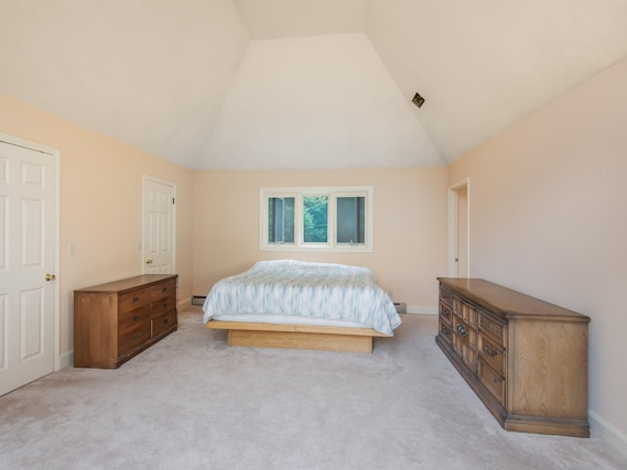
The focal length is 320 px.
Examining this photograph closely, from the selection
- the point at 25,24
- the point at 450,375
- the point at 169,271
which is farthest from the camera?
the point at 169,271

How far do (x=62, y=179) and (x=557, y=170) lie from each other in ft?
13.8

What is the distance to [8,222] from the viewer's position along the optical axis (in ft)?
7.80

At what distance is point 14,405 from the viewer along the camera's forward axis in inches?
87.8

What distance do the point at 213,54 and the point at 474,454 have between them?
418 centimetres

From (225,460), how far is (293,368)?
4.25 feet

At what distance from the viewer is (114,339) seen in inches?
114

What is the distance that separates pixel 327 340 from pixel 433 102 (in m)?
2.99

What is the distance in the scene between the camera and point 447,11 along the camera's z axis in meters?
2.45

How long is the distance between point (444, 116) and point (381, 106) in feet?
2.82

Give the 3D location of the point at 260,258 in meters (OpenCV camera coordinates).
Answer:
(-0.96, 0.41, 5.59)

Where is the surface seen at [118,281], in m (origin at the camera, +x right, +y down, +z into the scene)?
(-2.25, 0.53, 3.53)

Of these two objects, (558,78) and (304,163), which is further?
(304,163)

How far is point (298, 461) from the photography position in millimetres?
1773

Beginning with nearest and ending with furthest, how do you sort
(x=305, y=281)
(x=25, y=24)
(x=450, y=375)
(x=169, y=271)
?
(x=25, y=24)
(x=450, y=375)
(x=305, y=281)
(x=169, y=271)

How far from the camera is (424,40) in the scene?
289 centimetres

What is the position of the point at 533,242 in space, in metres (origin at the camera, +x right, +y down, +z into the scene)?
(1.85, 0.06, 2.76)

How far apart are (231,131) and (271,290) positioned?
2.71m

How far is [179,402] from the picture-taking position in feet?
7.73

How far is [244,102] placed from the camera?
4.37m

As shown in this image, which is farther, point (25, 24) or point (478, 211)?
point (478, 211)

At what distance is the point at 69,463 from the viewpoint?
5.52ft

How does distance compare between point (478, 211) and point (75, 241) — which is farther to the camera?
point (478, 211)
